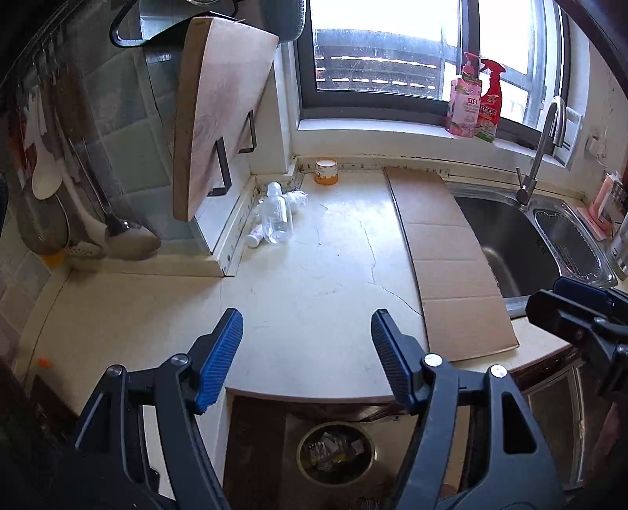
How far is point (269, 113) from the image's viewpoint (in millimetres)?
443

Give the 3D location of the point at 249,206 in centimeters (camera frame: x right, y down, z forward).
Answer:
(-12.7, -9.7, 50.6)

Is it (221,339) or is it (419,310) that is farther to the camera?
(419,310)

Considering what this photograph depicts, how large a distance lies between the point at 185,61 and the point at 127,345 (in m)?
0.405

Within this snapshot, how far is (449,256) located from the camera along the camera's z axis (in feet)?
1.264

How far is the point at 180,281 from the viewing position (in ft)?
1.266

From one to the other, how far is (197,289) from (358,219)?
330 millimetres

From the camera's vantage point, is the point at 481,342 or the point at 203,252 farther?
the point at 203,252

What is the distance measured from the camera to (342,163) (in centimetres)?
62.6

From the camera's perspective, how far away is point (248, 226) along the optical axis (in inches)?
18.78

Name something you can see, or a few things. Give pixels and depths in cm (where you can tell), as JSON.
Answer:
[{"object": "round trash bin", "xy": [336, 450], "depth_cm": 66.8}, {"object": "empty clear plastic bottle", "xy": [275, 217]}, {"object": "flat cardboard sheet", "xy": [448, 255], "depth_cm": 38.7}, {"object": "wooden cutting board", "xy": [220, 105]}, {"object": "orange-and-white cup", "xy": [326, 171], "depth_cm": 55.4}, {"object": "small white tube", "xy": [254, 238], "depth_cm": 42.4}]

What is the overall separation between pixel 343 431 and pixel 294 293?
0.711 m

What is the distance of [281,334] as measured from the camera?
31.4cm

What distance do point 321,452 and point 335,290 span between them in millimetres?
754

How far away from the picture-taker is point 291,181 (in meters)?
0.554

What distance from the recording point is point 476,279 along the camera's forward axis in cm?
34.7

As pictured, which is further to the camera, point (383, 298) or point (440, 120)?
point (440, 120)

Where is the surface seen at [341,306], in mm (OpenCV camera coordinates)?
(47, 79, 340)
